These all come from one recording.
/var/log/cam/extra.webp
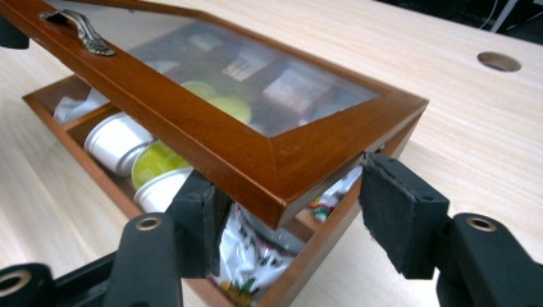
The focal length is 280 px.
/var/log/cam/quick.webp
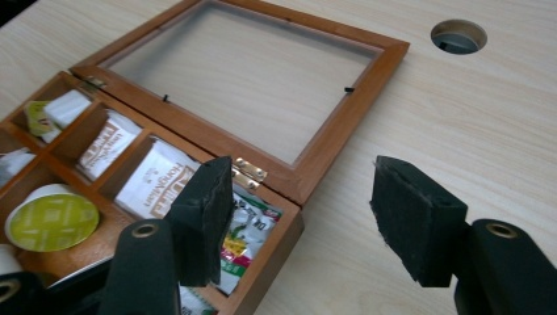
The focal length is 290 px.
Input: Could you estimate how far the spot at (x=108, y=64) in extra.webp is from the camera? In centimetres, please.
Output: 11.8
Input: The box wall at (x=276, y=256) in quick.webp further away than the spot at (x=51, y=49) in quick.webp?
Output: no
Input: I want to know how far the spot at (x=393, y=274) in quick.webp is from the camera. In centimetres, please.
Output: 19.1
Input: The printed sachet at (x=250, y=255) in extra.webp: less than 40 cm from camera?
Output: yes
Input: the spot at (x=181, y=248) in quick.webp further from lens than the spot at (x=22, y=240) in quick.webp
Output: no
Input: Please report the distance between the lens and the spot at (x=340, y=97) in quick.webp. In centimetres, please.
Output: 26.4
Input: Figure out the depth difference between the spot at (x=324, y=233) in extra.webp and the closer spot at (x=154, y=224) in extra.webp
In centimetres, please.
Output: 7.4
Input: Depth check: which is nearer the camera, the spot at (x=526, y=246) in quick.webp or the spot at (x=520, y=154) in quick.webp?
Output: spot at (x=526, y=246) in quick.webp
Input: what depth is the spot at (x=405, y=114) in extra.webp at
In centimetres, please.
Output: 17.3
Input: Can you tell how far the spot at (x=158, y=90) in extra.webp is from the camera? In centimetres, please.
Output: 10.4
